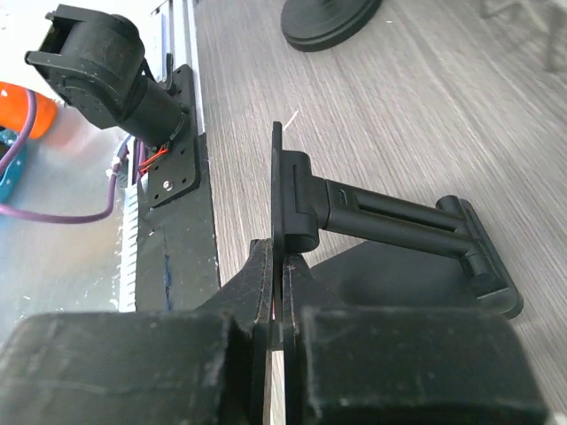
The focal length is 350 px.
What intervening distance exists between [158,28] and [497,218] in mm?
562

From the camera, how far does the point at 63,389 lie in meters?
0.029

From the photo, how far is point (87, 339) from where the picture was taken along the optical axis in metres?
0.032

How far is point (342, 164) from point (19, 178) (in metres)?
0.630

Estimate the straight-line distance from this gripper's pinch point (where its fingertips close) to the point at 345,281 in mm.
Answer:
84

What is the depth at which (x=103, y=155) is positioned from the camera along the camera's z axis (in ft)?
1.607

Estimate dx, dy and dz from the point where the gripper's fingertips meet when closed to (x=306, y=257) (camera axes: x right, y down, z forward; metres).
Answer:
(0.020, 0.016, 0.113)

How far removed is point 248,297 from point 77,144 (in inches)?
22.70

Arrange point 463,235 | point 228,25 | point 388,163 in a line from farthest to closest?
point 228,25 > point 388,163 > point 463,235

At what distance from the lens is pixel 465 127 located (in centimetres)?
23.9

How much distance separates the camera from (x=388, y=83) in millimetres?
286

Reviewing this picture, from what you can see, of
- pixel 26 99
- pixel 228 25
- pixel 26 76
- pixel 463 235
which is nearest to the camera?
pixel 463 235

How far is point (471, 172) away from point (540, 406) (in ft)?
0.740

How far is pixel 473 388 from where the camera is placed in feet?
0.095

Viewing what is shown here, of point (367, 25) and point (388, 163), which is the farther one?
point (367, 25)

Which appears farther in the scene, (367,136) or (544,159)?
(367,136)

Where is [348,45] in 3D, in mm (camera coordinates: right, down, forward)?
(60, -157, 326)

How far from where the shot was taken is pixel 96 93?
0.983ft

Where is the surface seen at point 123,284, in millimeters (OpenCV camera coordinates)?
(-168, 75, 359)

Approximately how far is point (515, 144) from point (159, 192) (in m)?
0.323

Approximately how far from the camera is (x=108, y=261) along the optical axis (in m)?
0.388

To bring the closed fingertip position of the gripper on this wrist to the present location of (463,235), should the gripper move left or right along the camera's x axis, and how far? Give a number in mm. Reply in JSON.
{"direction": "right", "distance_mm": 85}

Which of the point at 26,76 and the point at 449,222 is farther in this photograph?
the point at 26,76

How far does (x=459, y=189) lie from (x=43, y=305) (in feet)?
1.561

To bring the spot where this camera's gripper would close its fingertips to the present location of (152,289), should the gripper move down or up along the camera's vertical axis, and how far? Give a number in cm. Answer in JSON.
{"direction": "down", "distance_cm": 5.6}

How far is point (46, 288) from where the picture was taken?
43.6cm

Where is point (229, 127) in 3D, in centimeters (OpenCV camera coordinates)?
(-6.0, -9.0, 37.0)
